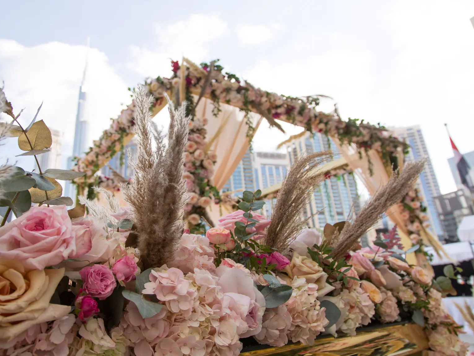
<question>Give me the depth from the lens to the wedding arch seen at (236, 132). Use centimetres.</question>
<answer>About 291.6 cm.</answer>
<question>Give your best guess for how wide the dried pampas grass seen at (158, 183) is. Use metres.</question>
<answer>Around 0.129 m, I'd say.</answer>
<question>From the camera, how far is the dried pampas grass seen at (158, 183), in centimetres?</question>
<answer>Its depth is about 76.7 cm.</answer>
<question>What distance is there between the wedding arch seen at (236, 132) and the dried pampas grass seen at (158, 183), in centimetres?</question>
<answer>221.9 cm or so.</answer>
